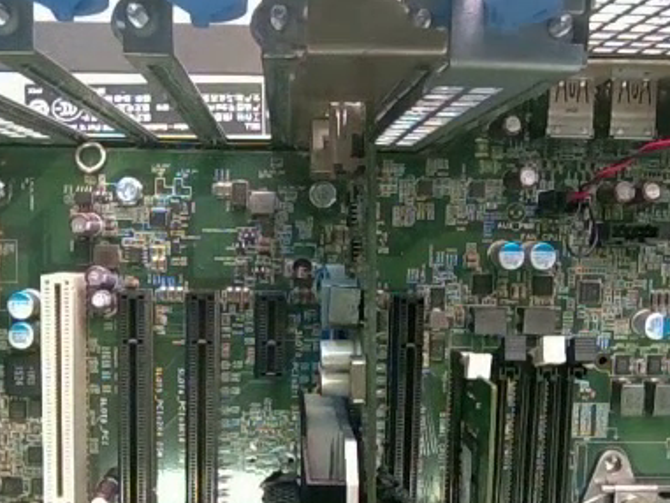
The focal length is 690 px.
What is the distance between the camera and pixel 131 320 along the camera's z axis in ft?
0.674

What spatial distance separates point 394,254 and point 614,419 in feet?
0.284

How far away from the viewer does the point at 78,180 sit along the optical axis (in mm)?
204

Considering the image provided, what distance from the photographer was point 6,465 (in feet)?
0.666

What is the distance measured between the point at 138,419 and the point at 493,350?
0.111 metres

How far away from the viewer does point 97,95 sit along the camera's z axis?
13.9cm

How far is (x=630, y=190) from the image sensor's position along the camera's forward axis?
0.684 ft

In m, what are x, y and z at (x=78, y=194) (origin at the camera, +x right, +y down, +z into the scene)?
(-0.077, -0.017, 0.204)

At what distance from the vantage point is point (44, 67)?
11.2 cm

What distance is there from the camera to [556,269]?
8.53 inches

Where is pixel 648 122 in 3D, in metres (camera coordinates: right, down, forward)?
(0.088, -0.036, 0.202)

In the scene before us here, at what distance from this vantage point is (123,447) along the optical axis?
8.15 inches

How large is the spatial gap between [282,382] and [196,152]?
75 mm

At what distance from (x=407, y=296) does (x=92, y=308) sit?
0.095m

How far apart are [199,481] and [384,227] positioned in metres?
0.097

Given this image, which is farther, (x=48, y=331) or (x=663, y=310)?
(x=663, y=310)

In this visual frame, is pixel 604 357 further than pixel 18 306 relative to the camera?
Yes

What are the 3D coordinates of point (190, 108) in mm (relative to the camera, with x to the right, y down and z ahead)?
(-31, -31, 149)

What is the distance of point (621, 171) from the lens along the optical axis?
0.213m

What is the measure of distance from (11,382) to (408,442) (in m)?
0.123
